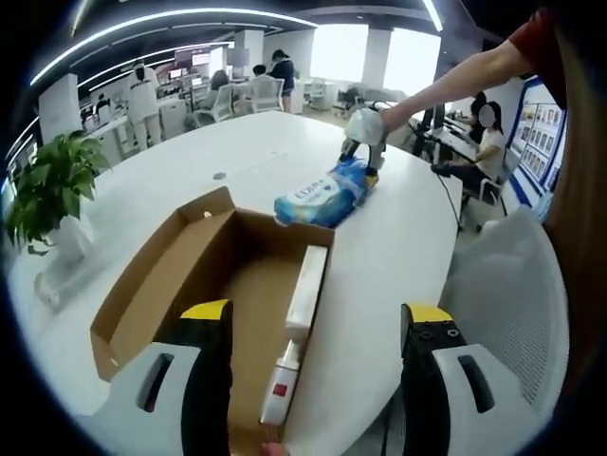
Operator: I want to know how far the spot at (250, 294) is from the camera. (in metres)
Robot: 0.276 metres
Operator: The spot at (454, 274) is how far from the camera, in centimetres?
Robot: 33.7 centimetres
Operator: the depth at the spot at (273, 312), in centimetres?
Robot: 26.0 centimetres
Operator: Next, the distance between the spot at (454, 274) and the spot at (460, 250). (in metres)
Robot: 0.067 metres
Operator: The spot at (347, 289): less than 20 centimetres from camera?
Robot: no
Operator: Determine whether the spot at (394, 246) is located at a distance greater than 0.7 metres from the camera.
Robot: no
